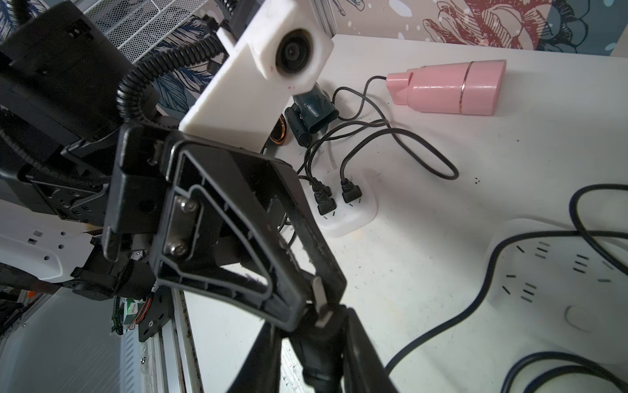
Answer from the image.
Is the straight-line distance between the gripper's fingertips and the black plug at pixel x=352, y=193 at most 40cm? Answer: Yes.
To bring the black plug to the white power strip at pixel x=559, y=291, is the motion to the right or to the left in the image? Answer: right
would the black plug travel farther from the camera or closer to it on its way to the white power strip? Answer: closer
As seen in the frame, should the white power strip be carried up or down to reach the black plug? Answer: up
